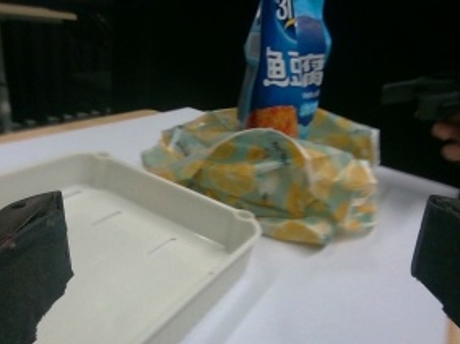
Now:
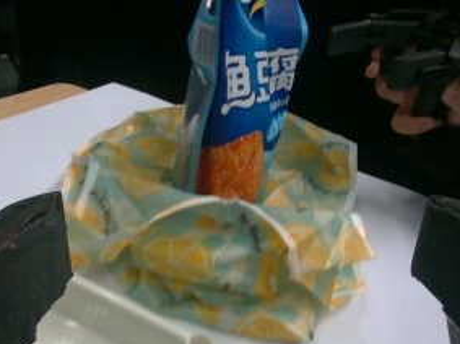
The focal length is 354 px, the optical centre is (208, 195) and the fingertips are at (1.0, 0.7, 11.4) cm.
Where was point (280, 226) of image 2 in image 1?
[300, 146]
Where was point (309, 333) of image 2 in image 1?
[325, 234]
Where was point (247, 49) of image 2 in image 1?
[283, 48]
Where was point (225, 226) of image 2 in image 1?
[265, 156]
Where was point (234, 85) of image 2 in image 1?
[273, 70]
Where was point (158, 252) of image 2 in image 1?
[219, 169]
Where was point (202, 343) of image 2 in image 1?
[245, 215]
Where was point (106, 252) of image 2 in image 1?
[185, 169]
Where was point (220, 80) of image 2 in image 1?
[262, 62]
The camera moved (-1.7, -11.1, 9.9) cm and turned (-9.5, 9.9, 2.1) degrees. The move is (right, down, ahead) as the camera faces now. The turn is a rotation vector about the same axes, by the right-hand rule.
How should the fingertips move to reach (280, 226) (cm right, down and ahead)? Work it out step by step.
Same point in image 1: (300, 146)
Lens distortion: small
Corrected for the turn = (300, 146) rotated by (9.5, -9.9, -2.1) degrees = (236, 84)
Shift in y = 84 - 226 = -142 px
Pixels from centre = 84 - 195 = -111 px
Depth = (focal length * move down - pixels from centre * move ahead) / shift = (354 * (-11.1) - (-111) * 9.9) / (-142) = (-3929.4 - (-1098.9)) / (-142) = -2830.5 / (-142) = 19.9 cm
Right of the camera = (x - centre x) * depth / focal length = (280 - 208) * 19.9 / 354 = 4.0 cm
Down from the camera = (y - centre y) * depth / focal length = (226 - 195) * 19.9 / 354 = 1.7 cm
From the fingertips = (right, down, depth) - fingertips = (4.0, 1.7, 19.9) - (1.0, 0.7, 11.4) = (3.0, 1.0, 8.5) cm
Between the fingers? no
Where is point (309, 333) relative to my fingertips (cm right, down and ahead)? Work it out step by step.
Same point in image 1: (325, 234)
Lens distortion: small
Corrected for the turn = (325, 234) rotated by (9.5, -9.9, -2.1) degrees = (260, 172)
Shift in y = 172 - 333 = -161 px
Pixels from centre = 172 - 195 = -23 px
Depth = (focal length * move down - pixels from centre * move ahead) / shift = (354 * (-11.1) - (-23) * 9.9) / (-161) = (-3929.4 - (-227.7)) / (-161) = -3701.7 / (-161) = 23.0 cm
Right of the camera = (x - centre x) * depth / focal length = (309 - 208) * 23.0 / 354 = 6.6 cm
Down from the camera = (y - centre y) * depth / focal length = (333 - 195) * 23.0 / 354 = 9.0 cm
From the fingertips = (right, down, depth) - fingertips = (6.6, 9.0, 23.0) - (1.0, 0.7, 11.4) = (5.6, 8.3, 11.6) cm
Between the fingers? no
